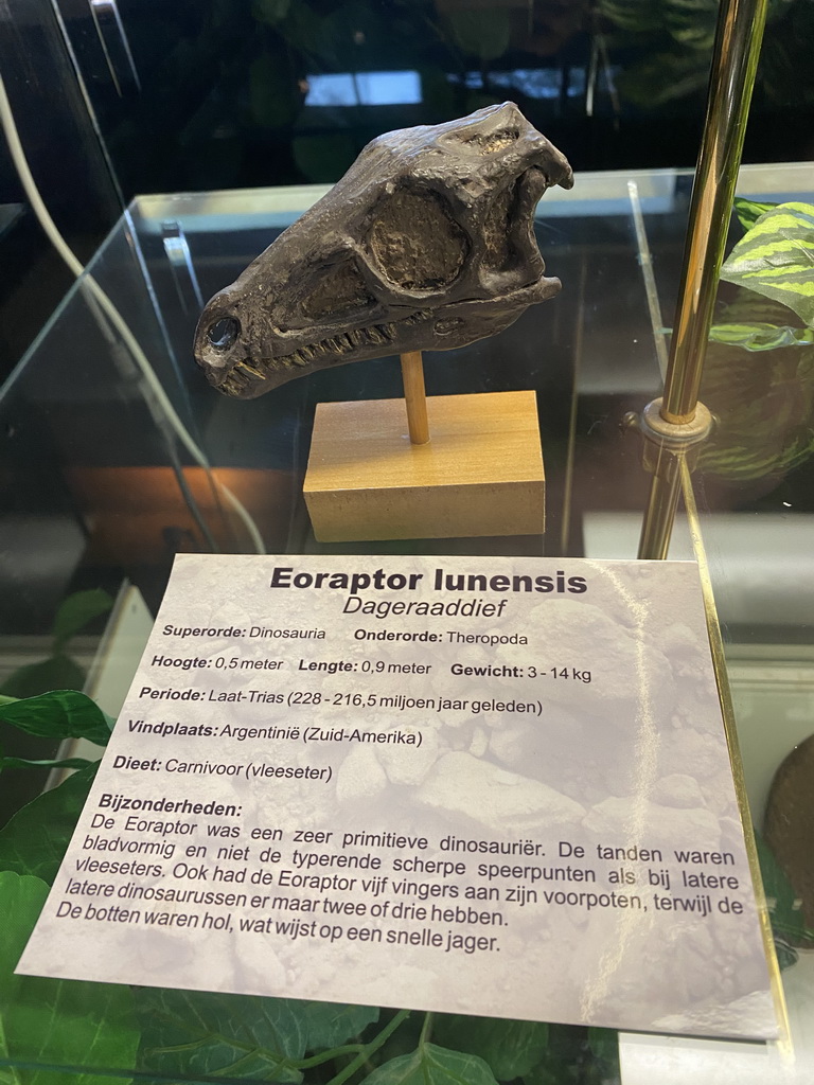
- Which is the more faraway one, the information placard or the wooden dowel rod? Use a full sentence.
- When the information placard and the wooden dowel rod are compared by camera distance, the farther is the wooden dowel rod.
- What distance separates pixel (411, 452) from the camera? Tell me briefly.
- The camera sees pixel (411, 452) at a depth of 51.8 cm.
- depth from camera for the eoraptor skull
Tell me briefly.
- The eoraptor skull is at a depth of 45.7 cm.
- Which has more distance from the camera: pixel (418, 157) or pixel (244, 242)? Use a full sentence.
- Between pixel (244, 242) and pixel (418, 157), the greater distance from the camera belongs to pixel (244, 242).
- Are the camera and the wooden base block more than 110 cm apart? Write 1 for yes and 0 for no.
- 0
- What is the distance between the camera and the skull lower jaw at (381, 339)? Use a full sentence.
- The camera's distance to the skull lower jaw at (381, 339) comes out to 47.6 cm.
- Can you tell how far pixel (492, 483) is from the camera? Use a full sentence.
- By my estimate, pixel (492, 483) is 49.8 cm from the camera.
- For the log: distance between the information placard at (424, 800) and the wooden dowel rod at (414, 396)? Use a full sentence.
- The information placard at (424, 800) and the wooden dowel rod at (414, 396) are 16.1 cm apart.
